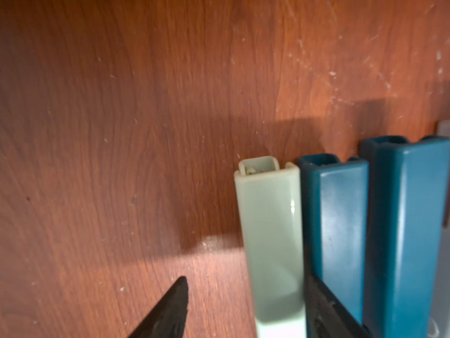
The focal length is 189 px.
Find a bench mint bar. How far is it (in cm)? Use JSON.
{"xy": [267, 227], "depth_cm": 8.0}
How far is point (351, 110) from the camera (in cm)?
11.1
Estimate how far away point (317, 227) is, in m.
0.086
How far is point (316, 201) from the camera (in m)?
0.084
